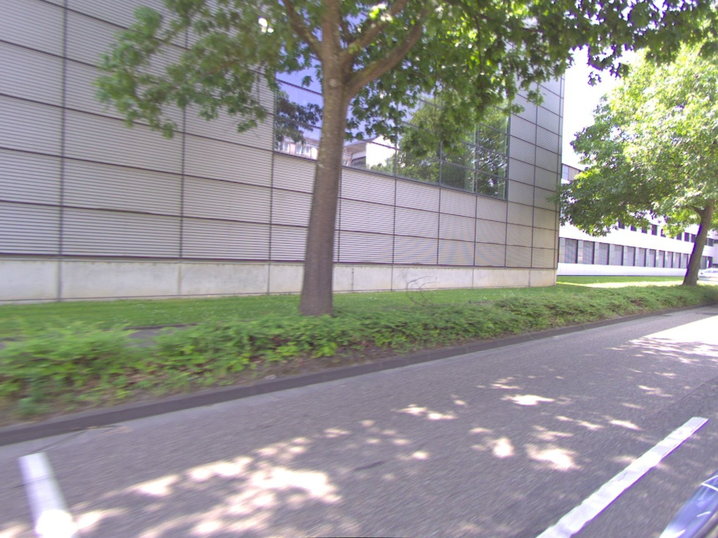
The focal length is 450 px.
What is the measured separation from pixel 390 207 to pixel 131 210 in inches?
365

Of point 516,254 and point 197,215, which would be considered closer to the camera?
point 197,215

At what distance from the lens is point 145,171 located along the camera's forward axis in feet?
37.6

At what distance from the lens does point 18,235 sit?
9.82m

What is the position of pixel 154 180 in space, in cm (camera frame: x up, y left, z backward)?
(223, 535, -1165)

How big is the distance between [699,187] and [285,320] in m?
17.3

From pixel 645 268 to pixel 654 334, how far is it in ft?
172

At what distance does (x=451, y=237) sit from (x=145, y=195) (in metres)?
12.8

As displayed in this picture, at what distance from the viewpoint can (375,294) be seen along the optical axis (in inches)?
582

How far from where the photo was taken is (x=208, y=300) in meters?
11.6

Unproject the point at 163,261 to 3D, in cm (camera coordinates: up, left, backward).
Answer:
(20, 521, -1186)

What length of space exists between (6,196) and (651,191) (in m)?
25.2

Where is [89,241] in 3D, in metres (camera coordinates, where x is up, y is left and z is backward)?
(0.64, 6.47, -10.71)

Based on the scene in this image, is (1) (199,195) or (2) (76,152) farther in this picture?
(1) (199,195)

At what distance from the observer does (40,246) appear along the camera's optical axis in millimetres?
10066

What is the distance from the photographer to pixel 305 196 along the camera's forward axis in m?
14.6

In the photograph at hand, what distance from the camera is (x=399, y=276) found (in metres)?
17.9

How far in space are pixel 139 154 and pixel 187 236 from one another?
2.33m

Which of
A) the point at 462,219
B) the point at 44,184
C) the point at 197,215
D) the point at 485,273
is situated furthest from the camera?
the point at 485,273

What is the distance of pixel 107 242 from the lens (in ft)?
36.0

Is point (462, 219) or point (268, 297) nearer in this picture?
point (268, 297)

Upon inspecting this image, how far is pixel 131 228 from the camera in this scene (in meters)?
11.3

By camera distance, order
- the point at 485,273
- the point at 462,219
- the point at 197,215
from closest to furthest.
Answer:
the point at 197,215
the point at 462,219
the point at 485,273
